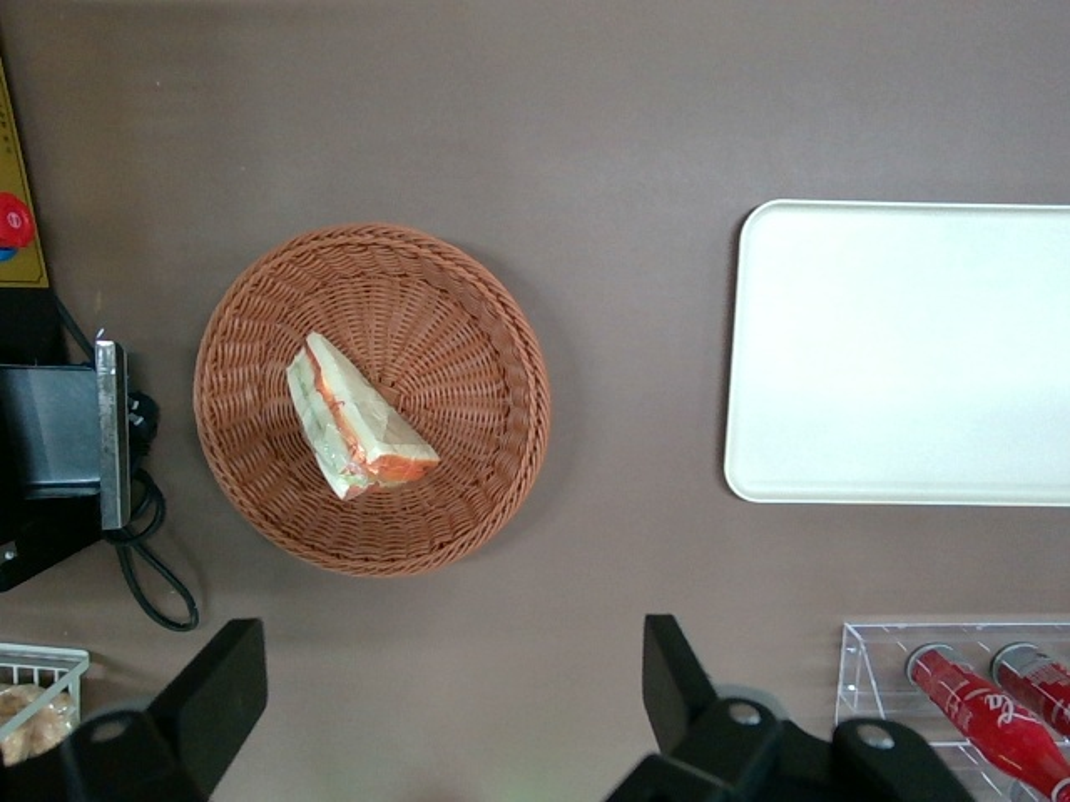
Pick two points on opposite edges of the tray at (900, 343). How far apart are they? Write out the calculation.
Physical span ≈ 26.7 cm
Edges: (897, 501), (901, 204)
Span in the image = √((901 - 897)² + (501 - 204)²) = 297 px
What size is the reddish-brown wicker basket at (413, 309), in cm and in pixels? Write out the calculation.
Physical span ≈ 28.9 cm
Edges: (194, 400), (549, 400)
Span in the image = 549 - 194 = 355 px
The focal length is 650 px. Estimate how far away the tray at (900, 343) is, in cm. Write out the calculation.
Distance from the camera = focal length × physical span / span in the image = 650 × 26.7 / 297 = 58.4 cm
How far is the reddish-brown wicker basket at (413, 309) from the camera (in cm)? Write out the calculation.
Distance from the camera = focal length × physical span / span in the image = 650 × 28.9 / 355 = 52.9 cm
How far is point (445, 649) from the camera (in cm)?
63.0
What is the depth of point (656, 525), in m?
0.606
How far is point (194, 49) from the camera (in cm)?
53.2
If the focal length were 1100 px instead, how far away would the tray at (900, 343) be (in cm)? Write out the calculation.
Distance from the camera = focal length × physical span / span in the image = 1100 × 26.7 / 297 = 98.9 cm
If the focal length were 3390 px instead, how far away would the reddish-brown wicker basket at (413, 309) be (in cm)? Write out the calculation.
Distance from the camera = focal length × physical span / span in the image = 3390 × 28.9 / 355 = 276.0 cm
